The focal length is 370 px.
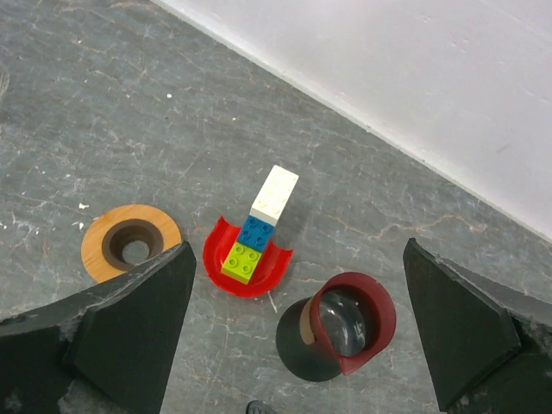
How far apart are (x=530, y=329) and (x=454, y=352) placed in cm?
3.6

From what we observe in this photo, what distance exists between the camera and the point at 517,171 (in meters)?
0.531

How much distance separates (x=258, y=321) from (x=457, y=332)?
1.131 feet

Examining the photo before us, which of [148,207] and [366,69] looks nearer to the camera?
[148,207]

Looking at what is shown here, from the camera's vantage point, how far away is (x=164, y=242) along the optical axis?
0.417 meters

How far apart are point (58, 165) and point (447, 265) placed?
18.82 inches

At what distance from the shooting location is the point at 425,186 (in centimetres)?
56.7

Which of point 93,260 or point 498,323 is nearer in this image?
point 498,323

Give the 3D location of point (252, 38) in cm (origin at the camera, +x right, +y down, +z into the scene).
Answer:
(-3.8, -27.9, 62.1)

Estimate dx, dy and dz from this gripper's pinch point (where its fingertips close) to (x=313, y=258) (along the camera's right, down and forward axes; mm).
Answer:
(39, 48, 322)

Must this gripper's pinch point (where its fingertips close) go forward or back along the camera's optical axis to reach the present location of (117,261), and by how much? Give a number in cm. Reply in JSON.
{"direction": "forward", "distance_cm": 25.1}

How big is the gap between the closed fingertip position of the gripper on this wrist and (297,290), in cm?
30.8

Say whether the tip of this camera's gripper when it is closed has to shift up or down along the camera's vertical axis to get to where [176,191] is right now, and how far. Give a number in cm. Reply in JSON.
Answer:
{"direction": "up", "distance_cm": 3.6}

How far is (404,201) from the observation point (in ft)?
1.787

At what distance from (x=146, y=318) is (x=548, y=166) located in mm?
586

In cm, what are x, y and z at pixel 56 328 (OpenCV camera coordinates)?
(-4.0, 2.2, 7.1)

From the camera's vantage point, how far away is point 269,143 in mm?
544

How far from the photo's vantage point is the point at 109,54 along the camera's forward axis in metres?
0.566

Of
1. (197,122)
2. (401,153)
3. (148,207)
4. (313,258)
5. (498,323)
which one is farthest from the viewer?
(401,153)

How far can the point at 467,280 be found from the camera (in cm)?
9.6

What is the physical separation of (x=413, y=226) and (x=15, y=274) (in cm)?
48.4

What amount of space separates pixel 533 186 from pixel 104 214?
58.8 cm

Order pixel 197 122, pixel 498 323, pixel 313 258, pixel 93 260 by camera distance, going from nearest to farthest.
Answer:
pixel 498 323 → pixel 93 260 → pixel 313 258 → pixel 197 122

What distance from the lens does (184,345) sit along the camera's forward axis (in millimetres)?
394

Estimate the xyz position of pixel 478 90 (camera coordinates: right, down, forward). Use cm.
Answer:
(27.4, -15.7, 48.4)

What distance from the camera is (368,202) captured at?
1.738 ft

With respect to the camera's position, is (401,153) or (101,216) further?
(401,153)
